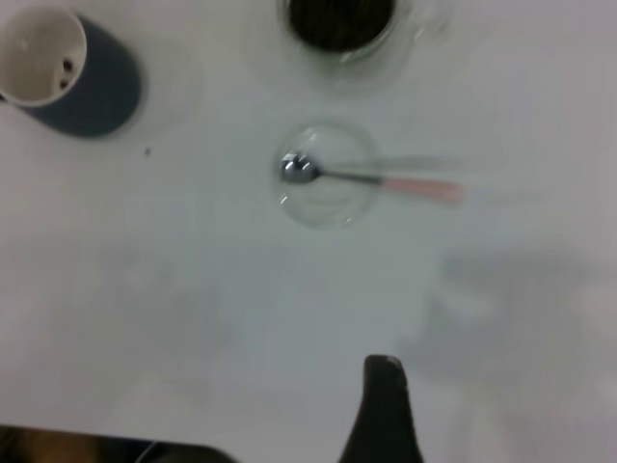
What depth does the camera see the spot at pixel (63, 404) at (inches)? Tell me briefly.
Maybe 19.8 in.
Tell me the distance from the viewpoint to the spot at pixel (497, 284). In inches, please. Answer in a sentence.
I'd estimate 17.8 in.
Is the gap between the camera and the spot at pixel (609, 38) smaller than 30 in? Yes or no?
Yes
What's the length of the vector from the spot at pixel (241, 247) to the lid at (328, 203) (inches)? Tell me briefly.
approx 3.2 in
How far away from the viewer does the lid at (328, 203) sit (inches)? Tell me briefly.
Depth: 18.9 in.
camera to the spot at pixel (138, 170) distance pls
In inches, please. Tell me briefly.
Depth: 20.0 in.
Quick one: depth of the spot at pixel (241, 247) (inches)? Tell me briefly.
Maybe 19.2 in.
